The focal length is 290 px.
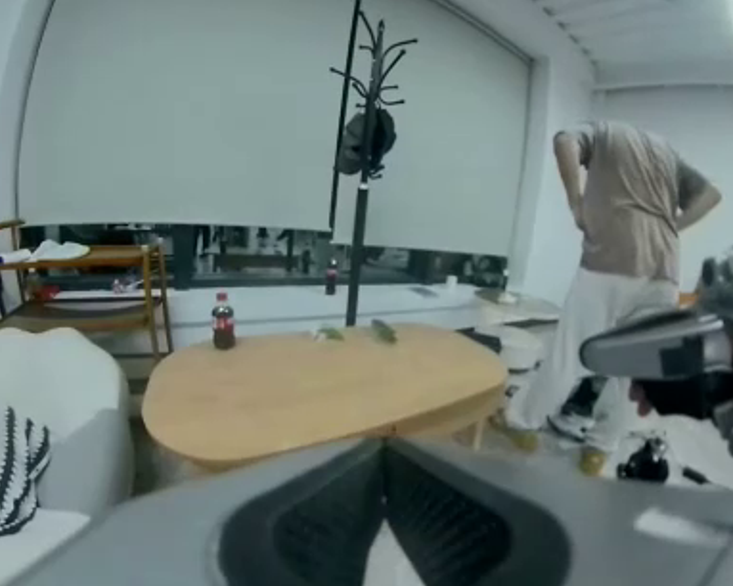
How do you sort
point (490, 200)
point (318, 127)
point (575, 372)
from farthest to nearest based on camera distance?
point (490, 200) > point (318, 127) > point (575, 372)

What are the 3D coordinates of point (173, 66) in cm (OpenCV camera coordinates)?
(-93.1, -109.2, 102.6)

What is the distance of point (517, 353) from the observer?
5.405ft

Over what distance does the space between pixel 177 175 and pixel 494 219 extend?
7.323 ft

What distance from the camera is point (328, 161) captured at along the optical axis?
1.527 m

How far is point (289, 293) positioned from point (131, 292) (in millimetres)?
848

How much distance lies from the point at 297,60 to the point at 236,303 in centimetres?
133.3

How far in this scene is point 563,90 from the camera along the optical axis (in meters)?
2.032

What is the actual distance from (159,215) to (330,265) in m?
0.923

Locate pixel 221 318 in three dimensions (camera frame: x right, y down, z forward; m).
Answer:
(-0.381, 0.067, 0.710)

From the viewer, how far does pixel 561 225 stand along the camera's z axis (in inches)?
95.25

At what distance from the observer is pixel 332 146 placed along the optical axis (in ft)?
4.957

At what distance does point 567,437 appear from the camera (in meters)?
1.056

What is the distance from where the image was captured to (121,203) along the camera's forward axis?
3.628 ft

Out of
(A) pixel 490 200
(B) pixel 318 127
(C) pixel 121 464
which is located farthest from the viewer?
(A) pixel 490 200

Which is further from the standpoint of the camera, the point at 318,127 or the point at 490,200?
the point at 490,200

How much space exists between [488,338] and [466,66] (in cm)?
192.6

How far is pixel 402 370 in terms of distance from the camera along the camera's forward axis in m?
0.743

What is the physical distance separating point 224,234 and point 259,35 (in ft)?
3.637

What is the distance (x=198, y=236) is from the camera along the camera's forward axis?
1.456 m

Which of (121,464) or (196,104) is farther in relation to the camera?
(196,104)

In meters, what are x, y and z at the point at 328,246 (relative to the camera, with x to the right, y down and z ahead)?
(-0.243, -0.299, 1.813)

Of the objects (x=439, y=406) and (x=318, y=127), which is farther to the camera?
(x=318, y=127)
